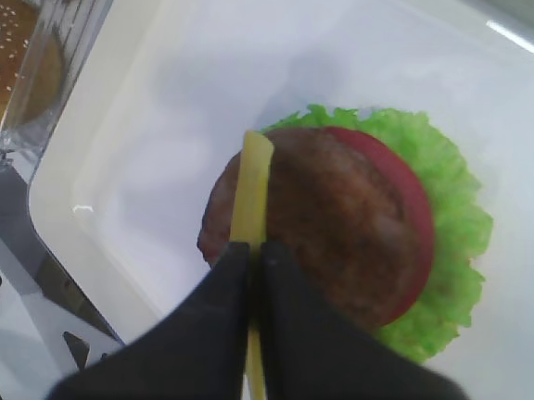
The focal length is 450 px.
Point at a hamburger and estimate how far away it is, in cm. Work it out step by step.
Pixel: (381, 222)
Edge pixels: (288, 116), (473, 304)
Apparent span = √((473 − 288)² + (304 − 116)²) = 264 px
True span ≈ 10.4 cm
Depth = focal length × true span ÷ apparent span = 450 × 10.4 ÷ 264 = 17.7 cm
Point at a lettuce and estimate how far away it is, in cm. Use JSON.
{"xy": [423, 331], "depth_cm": 17.9}
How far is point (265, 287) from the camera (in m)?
0.102
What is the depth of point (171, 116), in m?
0.263
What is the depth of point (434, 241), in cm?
17.3
